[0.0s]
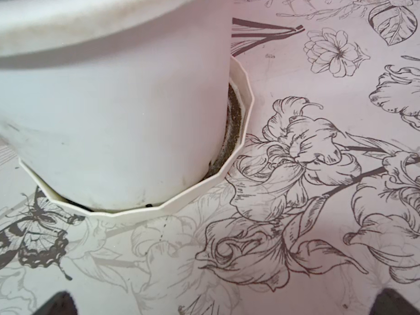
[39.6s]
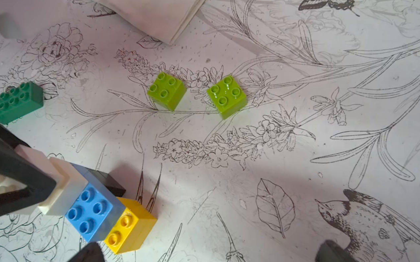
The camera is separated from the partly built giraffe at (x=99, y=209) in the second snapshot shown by 181 millimeters.
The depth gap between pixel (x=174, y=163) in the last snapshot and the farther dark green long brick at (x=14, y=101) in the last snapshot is 52 millimeters.
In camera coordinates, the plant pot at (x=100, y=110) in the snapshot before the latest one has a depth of 116 millimeters.
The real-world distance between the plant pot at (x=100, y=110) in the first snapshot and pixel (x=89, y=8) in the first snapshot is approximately 46 millimeters.
